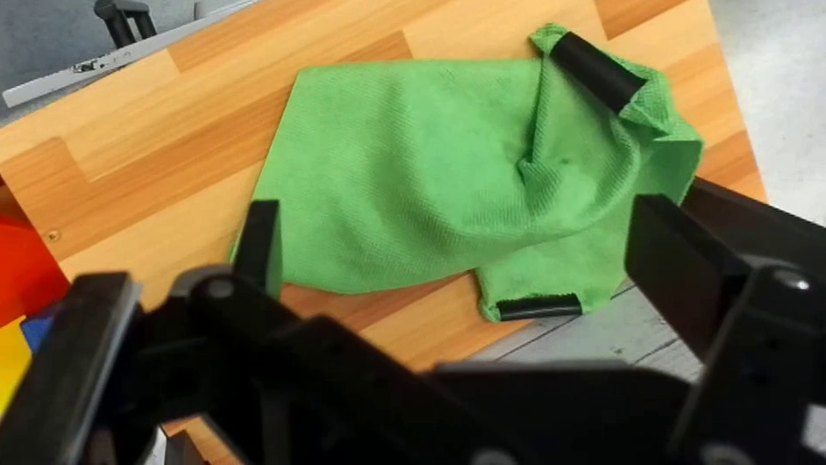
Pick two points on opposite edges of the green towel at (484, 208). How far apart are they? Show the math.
Real size ≈ 14.4 cm
Edges: (458, 60), (501, 300)
Size in the image = sqrt((501 - 458)^2 + (300 - 60)^2) = 244 px
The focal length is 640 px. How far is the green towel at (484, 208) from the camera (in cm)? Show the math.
Depth = focal length * real size / size in the image = 640 * 14.4 / 244 = 37.8 cm
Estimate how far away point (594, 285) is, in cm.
38.0
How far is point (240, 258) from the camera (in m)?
0.126
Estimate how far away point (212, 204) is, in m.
0.358
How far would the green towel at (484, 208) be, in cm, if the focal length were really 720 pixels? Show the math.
Depth = focal length * real size / size in the image = 720 * 14.4 / 244 = 42.5 cm
